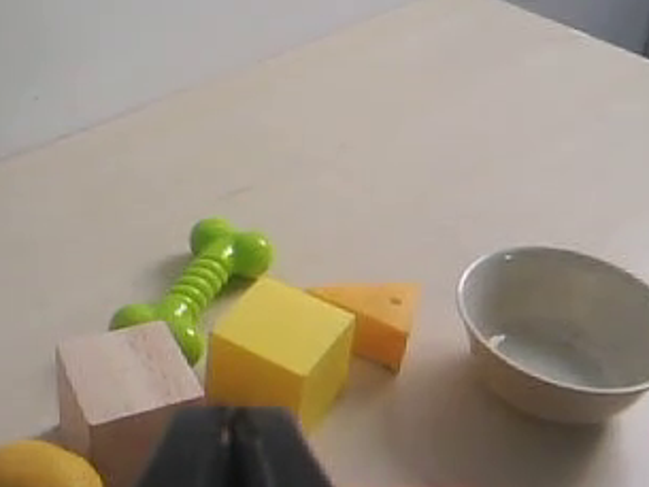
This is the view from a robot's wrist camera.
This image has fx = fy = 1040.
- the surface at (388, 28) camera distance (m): 1.03
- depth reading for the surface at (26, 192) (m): 0.74
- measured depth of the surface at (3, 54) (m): 0.72
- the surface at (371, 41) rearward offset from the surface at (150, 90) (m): 0.15
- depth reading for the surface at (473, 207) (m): 0.79
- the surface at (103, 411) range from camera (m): 0.50
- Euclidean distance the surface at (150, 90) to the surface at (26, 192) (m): 0.16
